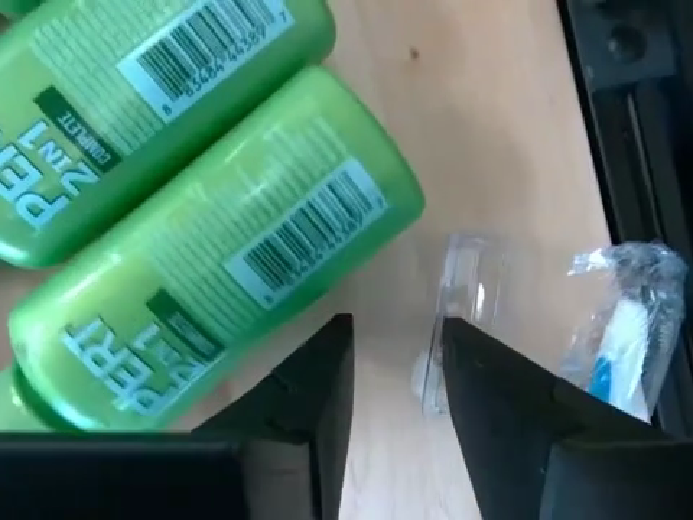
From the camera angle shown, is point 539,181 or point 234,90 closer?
point 234,90

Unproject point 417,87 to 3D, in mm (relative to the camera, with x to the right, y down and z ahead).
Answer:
(17, -42, 113)

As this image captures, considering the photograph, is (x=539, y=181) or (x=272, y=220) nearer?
(x=272, y=220)

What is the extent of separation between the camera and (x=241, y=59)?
84 millimetres

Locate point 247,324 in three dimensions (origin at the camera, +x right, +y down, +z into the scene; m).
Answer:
(-0.018, 0.012, 0.085)

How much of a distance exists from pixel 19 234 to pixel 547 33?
12.4 cm

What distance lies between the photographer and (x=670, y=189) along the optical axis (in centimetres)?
10.8

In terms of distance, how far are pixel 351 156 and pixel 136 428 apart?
2.45 inches

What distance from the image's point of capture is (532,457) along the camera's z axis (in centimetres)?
6.3

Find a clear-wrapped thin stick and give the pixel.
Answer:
(456, 305)

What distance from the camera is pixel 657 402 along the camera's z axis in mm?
112

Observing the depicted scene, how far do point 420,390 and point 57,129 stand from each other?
0.09m

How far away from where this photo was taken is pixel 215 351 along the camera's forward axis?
8.4 centimetres

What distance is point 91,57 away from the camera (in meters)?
0.08

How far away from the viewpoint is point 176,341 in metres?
0.08

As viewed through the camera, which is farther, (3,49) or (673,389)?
(673,389)

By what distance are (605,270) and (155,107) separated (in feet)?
0.36

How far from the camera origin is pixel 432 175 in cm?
11.4
